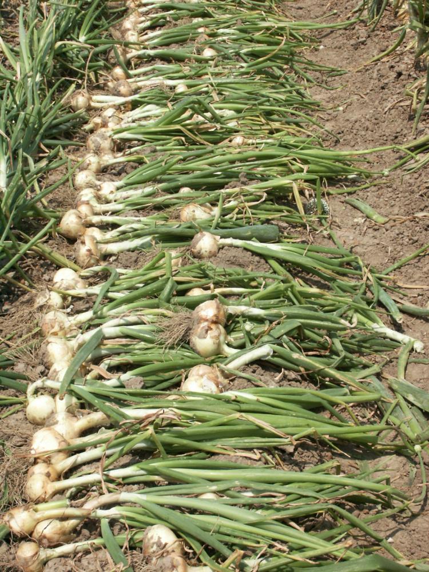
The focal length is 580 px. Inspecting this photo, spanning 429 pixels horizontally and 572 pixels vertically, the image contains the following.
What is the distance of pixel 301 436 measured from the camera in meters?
1.73

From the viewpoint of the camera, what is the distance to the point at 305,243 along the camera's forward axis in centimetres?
267

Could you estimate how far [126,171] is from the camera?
3129 mm

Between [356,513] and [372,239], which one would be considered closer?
[356,513]

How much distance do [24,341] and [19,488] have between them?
2.12 ft

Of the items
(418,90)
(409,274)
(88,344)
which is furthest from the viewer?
(418,90)

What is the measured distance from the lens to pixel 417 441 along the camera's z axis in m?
1.89

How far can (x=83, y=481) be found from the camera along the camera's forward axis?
1.74 m

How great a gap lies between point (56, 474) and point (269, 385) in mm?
739

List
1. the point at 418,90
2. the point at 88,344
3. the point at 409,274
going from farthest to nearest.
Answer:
the point at 418,90 → the point at 409,274 → the point at 88,344

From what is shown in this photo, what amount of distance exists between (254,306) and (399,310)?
682 millimetres

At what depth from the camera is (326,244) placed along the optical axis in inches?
107

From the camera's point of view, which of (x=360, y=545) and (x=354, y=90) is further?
(x=354, y=90)

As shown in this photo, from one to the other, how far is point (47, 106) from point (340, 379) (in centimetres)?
215

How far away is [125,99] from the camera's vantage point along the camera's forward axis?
3438 mm

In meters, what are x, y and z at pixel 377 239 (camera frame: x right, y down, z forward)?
(0.77, -0.22, 2.75)

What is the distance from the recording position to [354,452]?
6.22 feet

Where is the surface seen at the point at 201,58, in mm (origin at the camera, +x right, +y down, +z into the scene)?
(-81, -1433, 3643)

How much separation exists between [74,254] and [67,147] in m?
0.93

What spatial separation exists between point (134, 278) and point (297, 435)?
39.2 inches

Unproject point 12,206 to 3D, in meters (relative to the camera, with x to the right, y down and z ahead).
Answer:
(-0.87, -0.34, 2.50)

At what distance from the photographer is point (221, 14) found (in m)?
4.20

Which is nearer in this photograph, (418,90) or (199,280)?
(199,280)
